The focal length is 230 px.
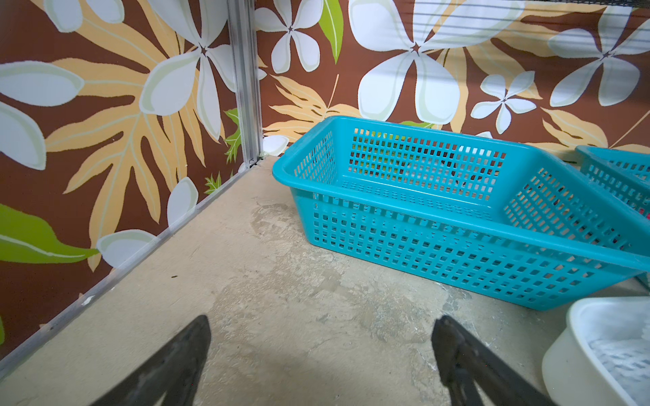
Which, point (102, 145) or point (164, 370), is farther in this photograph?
point (102, 145)

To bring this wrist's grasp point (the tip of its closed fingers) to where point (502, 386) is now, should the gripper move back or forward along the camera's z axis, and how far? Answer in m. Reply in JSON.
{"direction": "back", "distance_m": 0.033}

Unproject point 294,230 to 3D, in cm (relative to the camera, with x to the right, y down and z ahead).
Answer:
(-4.1, 4.0, 31.9)

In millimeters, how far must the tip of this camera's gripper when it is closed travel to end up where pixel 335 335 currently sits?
133

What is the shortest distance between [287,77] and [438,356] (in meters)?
0.50

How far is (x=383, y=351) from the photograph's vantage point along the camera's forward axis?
20.2 cm

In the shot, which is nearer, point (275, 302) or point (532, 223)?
point (275, 302)

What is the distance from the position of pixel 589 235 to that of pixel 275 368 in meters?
0.34

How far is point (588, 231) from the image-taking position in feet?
0.78

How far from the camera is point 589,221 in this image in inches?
9.49

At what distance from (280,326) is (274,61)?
45.4cm

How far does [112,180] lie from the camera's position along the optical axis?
10.81 inches

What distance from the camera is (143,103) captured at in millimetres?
293

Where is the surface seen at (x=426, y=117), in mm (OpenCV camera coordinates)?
(201, -150, 443)

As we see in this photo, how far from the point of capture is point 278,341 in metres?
0.20

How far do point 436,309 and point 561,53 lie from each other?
421 millimetres

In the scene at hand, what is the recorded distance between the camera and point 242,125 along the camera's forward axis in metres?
0.51

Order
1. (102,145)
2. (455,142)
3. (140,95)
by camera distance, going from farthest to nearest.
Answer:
(455,142), (140,95), (102,145)

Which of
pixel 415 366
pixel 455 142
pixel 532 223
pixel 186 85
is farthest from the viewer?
pixel 455 142

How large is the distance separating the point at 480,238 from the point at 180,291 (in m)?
0.29

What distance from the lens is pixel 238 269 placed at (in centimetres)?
26.2

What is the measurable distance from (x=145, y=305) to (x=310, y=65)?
0.44 meters

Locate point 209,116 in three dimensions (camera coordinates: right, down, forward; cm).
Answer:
(-20.7, -14.2, 41.3)

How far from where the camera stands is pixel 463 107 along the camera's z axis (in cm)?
41.9

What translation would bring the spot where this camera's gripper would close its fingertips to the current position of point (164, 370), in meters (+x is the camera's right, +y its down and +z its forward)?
(-0.047, -0.003, -0.027)

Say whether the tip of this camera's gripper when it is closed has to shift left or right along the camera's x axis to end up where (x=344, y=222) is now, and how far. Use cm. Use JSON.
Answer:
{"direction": "right", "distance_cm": 2.3}

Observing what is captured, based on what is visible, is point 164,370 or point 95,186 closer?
point 164,370
